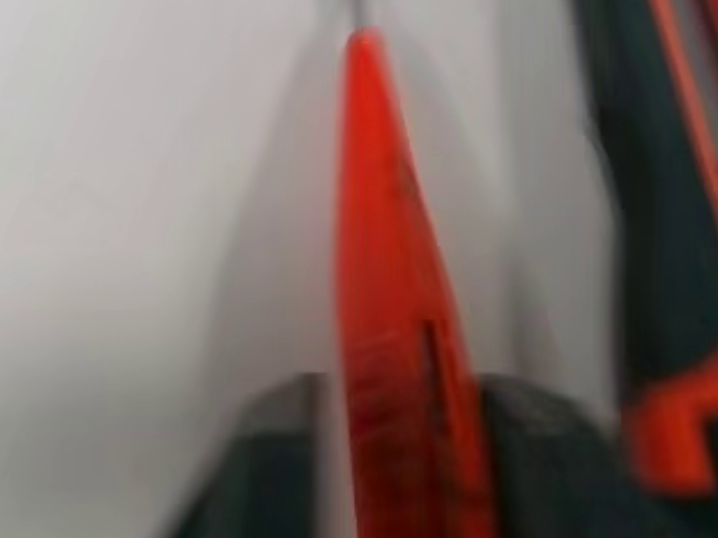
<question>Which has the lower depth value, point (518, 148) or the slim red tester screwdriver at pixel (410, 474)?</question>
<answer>The slim red tester screwdriver at pixel (410, 474)</answer>
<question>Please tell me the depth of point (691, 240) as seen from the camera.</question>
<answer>11.4 cm</answer>
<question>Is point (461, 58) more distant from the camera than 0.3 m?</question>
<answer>No</answer>
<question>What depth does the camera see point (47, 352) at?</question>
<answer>11.0 cm</answer>
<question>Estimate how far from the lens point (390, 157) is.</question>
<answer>11.1 cm</answer>
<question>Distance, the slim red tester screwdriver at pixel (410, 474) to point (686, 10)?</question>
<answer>8.6 cm</answer>
